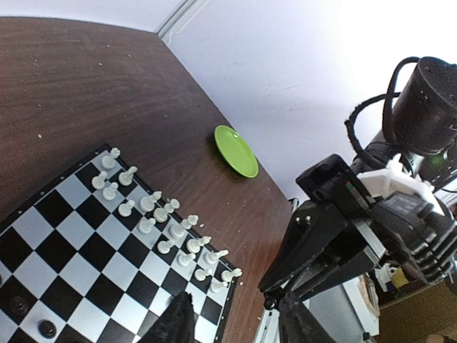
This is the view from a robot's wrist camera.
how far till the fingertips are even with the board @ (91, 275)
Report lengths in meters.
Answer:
Approximately 0.072 meters.
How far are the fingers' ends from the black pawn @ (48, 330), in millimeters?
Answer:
Approximately 176 millimeters.
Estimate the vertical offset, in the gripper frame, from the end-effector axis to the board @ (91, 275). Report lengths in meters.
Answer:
Down 0.077 meters.
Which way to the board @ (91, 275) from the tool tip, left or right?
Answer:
Left.
